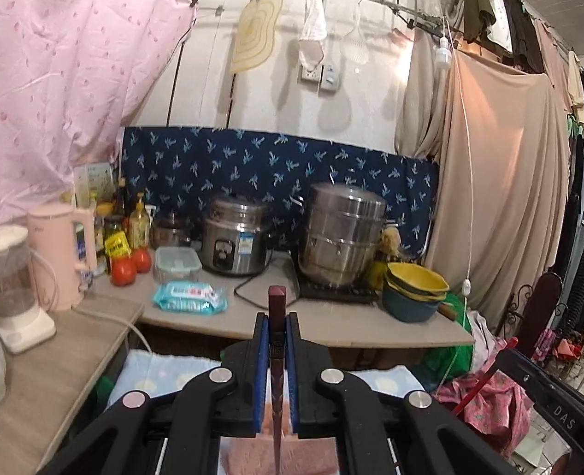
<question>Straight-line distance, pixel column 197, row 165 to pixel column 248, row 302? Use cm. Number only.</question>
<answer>64.5</answer>
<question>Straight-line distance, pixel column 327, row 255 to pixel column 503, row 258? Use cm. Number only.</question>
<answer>96.9</answer>
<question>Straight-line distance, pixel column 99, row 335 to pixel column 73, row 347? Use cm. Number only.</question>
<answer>7.3</answer>
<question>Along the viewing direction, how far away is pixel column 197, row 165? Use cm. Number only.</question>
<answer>113.1</answer>
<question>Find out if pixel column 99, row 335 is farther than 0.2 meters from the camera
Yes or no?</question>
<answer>yes</answer>
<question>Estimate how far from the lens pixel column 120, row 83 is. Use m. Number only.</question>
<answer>0.809</answer>
